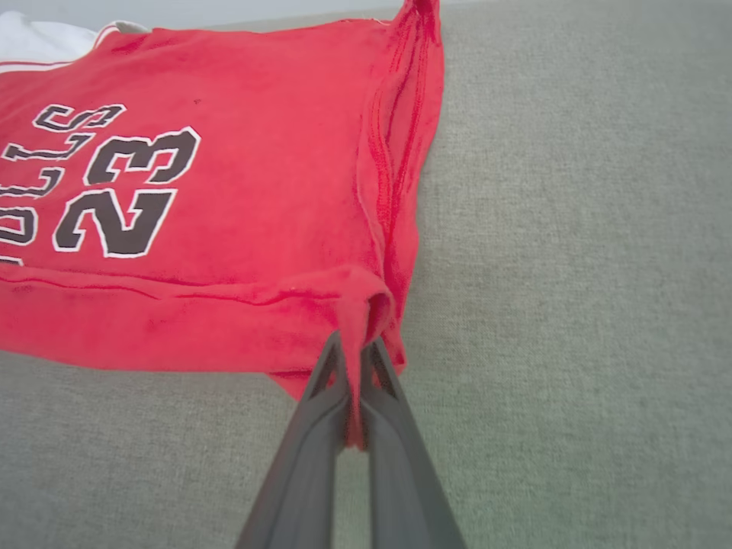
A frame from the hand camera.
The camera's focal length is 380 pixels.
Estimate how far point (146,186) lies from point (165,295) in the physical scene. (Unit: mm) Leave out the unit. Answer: 83
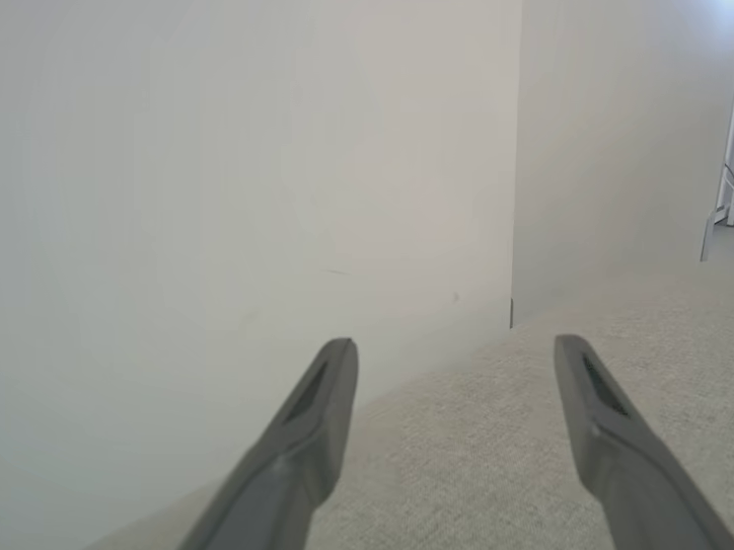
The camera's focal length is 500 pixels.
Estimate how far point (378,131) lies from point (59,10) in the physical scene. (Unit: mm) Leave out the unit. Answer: 205
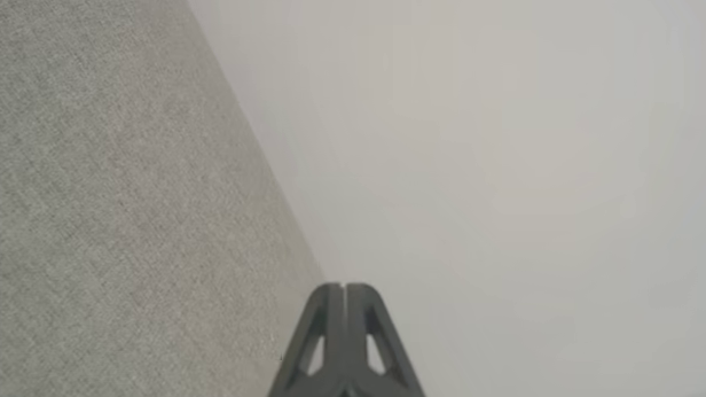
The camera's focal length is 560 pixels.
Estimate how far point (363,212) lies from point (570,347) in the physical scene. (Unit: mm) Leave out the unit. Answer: 342
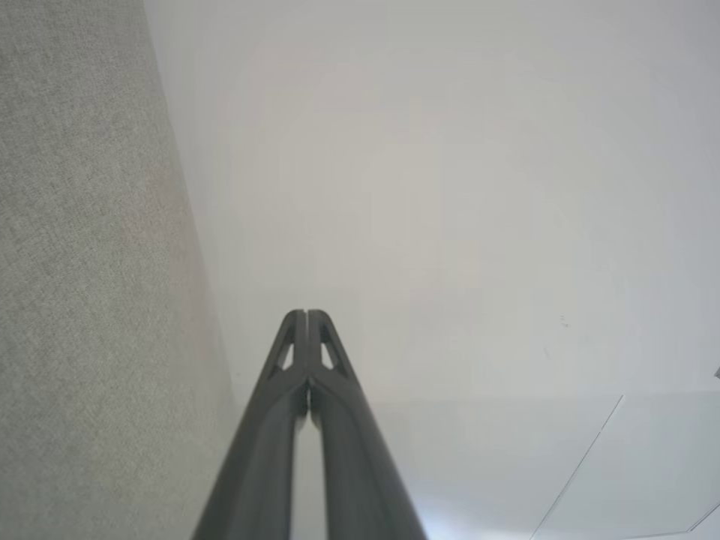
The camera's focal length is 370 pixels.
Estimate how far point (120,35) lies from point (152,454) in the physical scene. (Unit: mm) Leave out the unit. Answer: 317
